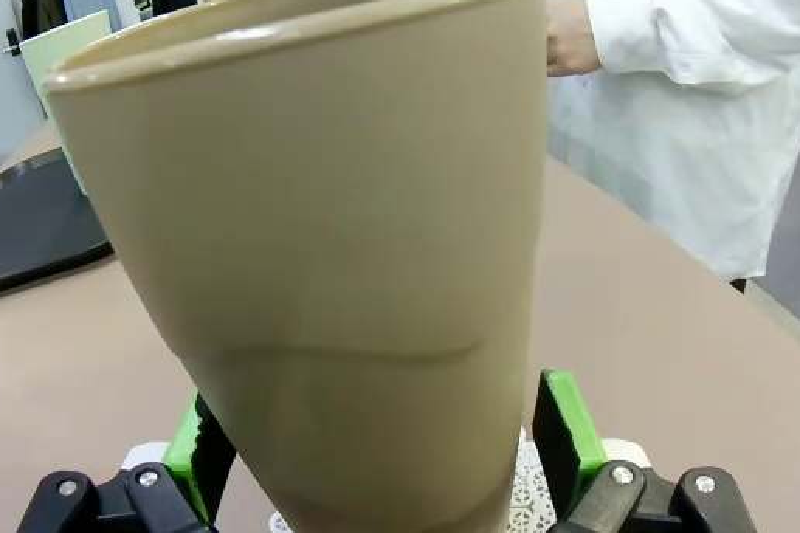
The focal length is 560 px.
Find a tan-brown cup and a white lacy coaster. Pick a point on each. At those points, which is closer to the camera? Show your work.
Tan-brown cup: pixel (307, 158), depth ~ 6.0 cm
White lacy coaster: pixel (532, 512), depth ~ 16.4 cm
Compare the depths: 6.0 < 16.4
Closer: tan-brown cup
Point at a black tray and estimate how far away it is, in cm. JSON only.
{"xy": [28, 228], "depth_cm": 43.9}
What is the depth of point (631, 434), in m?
0.18
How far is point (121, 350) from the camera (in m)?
0.28
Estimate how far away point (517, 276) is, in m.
0.08
